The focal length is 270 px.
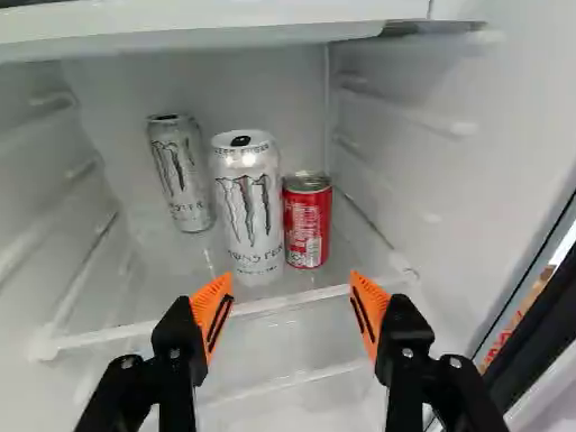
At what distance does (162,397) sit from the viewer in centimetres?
9.8

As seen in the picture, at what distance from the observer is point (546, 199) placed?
165 mm

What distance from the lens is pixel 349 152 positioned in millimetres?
422

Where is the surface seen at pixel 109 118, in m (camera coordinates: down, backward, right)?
(-0.137, -0.388, -0.253)

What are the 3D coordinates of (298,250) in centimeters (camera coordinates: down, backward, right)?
(4.0, -30.2, 1.2)

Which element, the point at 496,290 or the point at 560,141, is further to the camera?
the point at 496,290

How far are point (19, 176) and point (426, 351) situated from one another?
365 mm

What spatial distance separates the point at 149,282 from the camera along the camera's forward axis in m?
0.498

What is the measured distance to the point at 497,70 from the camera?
0.184 meters

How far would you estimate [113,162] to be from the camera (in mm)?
416

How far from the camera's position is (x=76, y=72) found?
356mm

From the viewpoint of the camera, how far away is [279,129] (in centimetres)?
45.4

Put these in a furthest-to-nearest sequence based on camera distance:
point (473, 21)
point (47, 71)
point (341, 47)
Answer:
1. point (341, 47)
2. point (47, 71)
3. point (473, 21)

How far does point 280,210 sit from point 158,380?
184 millimetres

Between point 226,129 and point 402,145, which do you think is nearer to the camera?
point 402,145

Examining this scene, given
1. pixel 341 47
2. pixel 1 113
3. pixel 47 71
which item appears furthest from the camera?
pixel 341 47

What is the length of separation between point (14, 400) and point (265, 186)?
0.275 meters

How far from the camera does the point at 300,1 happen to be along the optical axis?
162 millimetres

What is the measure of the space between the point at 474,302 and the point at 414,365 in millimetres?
157

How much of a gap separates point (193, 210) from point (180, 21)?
256 millimetres

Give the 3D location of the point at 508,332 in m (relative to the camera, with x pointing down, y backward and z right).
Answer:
(0.097, -0.211, 0.182)

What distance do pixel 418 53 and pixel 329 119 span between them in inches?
8.42

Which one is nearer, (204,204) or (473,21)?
(473,21)
